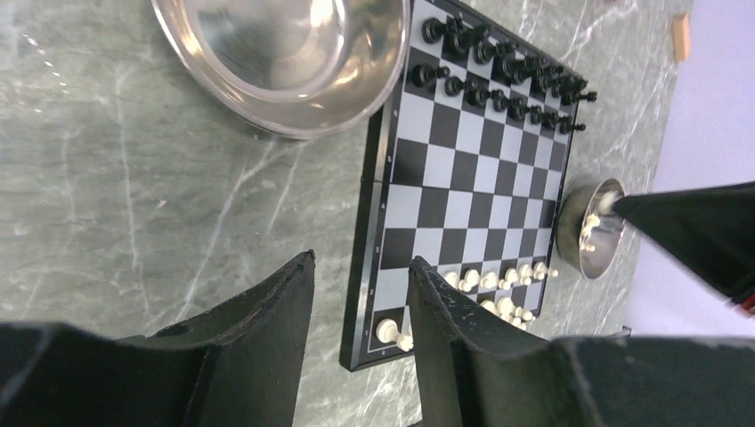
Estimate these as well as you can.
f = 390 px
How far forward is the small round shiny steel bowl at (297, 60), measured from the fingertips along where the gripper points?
13.6 centimeters
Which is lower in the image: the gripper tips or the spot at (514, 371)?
the spot at (514, 371)
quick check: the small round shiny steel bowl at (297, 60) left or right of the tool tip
left
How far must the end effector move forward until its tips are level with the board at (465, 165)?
15.6 centimeters
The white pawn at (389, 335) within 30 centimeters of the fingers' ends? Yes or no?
yes
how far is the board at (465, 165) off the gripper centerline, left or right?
right 7.9 centimeters
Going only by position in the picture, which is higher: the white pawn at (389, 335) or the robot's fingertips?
the robot's fingertips
